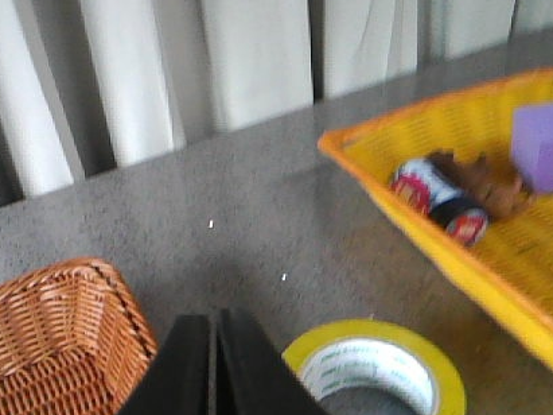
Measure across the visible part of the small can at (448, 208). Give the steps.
True span ≈ 9.1 cm
Endpoints: (400, 167), (481, 236)
Apparent span = √((481 − 400)² + (236 − 167)²) = 106 px
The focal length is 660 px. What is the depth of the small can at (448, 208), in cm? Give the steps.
Distance = focal length × true span / apparent span = 660 × 9.1 / 106 = 56.7 cm
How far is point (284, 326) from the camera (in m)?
0.505
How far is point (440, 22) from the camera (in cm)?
80.5
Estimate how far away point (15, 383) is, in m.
0.481
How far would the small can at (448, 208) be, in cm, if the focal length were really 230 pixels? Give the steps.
Distance = focal length × true span / apparent span = 230 × 9.1 / 106 = 19.7 cm
